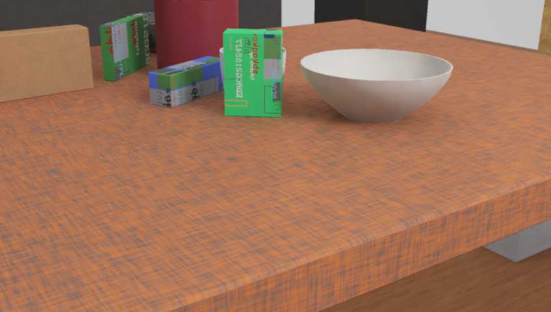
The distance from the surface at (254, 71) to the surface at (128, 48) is 7 inches.
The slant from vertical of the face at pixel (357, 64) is 32°.
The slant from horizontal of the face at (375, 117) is 40°.
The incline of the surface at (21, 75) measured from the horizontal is 90°.
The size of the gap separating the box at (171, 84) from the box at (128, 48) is 3 inches.
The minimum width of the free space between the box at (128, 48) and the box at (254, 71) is 5 inches.
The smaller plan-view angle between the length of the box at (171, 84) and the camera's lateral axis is 58°.
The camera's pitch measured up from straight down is 70°.
